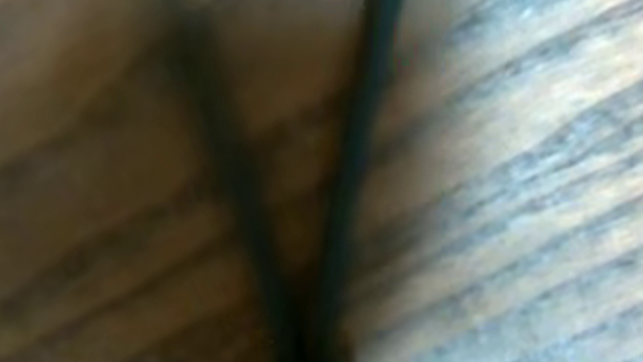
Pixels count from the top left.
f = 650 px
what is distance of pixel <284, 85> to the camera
About 3.4 inches.

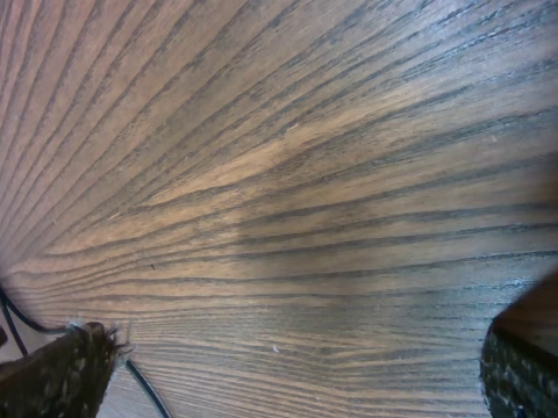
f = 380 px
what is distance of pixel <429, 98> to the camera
About 3.1 inches.

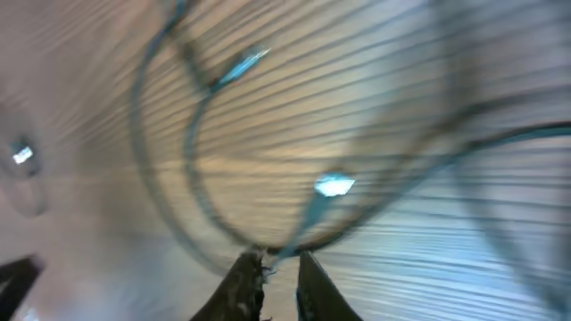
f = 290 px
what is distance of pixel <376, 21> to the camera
About 5.2 inches.

